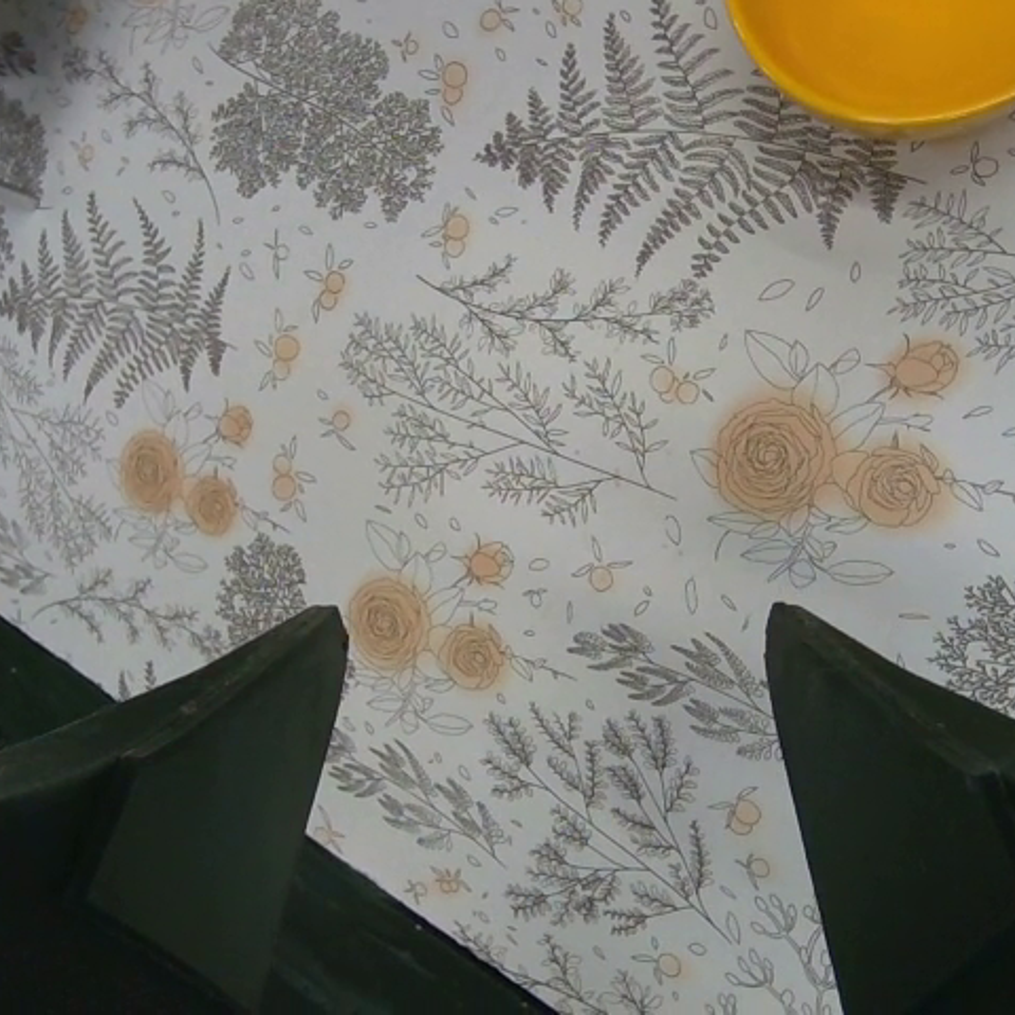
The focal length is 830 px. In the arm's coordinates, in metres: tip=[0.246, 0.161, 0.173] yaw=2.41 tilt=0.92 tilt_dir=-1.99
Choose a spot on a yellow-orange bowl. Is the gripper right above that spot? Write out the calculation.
Yellow-orange bowl: at (878, 64)
Where the gripper would land: (724, 566)
Offset right in the picture: about 0.051 m
Offset up in the picture: about 0.160 m
Picture right, in the arm's axes = (cos(yaw), sin(yaw)) = (cos(2.41), sin(2.41)) = (-0.744, 0.668)
Picture up, in the arm's axes = (-sin(yaw), cos(yaw)) = (-0.668, -0.744)
Move = offset right * picture right + offset up * picture up = 0.051 * (-0.744, 0.668) + 0.160 * (-0.668, -0.744) = (-0.145, -0.085) m
Target = tip + move = (0.246, 0.161) + (-0.145, -0.085) = (0.101, 0.076) m
Length of the move = sqrt((-0.145)^2 + (-0.085)^2) = 0.168 m
Lined up (within 0.02 m)? 0.168 >= 0.02, so no
